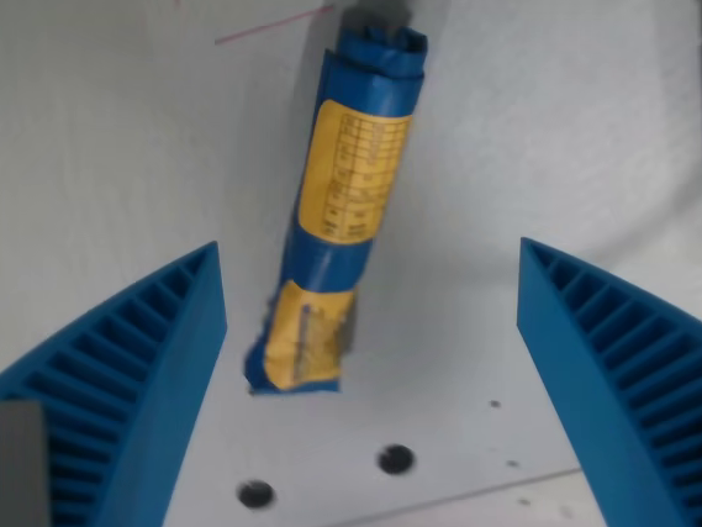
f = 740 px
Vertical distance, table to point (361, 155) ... 4 cm
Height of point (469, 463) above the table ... 0 cm
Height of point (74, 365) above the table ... 19 cm
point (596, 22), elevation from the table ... 0 cm
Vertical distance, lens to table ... 28 cm
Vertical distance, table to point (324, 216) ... 3 cm
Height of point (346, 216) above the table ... 4 cm
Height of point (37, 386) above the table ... 19 cm
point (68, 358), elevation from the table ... 19 cm
